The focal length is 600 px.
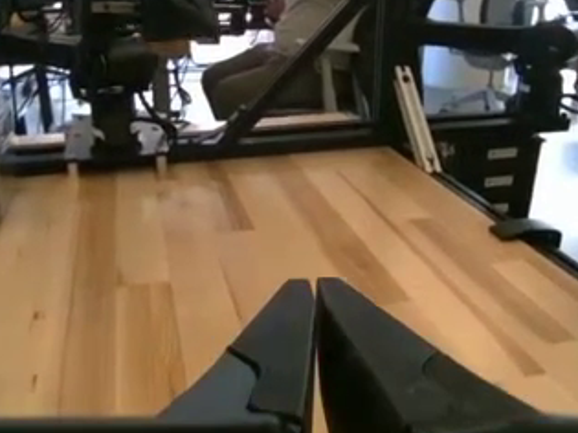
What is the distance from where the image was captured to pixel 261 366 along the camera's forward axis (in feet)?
0.230

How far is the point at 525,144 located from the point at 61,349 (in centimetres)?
70.2

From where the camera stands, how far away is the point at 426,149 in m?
0.736

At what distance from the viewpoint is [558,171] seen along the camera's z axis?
3.135m

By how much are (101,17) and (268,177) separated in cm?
25.8

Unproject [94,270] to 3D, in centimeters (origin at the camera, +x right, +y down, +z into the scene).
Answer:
(-16.5, 4.6, 49.8)

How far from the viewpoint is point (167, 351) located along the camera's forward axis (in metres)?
0.398

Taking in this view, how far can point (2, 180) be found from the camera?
0.612m

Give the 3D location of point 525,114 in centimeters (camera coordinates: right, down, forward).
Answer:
(33.4, -14.4, 85.0)

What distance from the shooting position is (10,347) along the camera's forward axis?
0.398 m

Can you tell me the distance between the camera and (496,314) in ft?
1.451

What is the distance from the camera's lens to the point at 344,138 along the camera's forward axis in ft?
2.617

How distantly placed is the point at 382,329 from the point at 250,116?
0.687m

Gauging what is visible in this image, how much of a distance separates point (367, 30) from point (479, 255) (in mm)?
367

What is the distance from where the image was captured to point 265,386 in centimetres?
6.6

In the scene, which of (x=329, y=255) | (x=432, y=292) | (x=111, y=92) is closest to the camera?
(x=432, y=292)

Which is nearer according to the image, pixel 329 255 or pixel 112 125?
pixel 329 255

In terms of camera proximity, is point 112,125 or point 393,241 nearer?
point 393,241

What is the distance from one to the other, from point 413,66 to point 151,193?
0.379m

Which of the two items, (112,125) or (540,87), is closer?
(112,125)

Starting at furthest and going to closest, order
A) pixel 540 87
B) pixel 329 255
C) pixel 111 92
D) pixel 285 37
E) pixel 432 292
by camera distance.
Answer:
pixel 285 37, pixel 540 87, pixel 111 92, pixel 329 255, pixel 432 292

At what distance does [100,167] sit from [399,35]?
412 millimetres

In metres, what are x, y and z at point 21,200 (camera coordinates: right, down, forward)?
(-0.292, -0.017, 0.633)
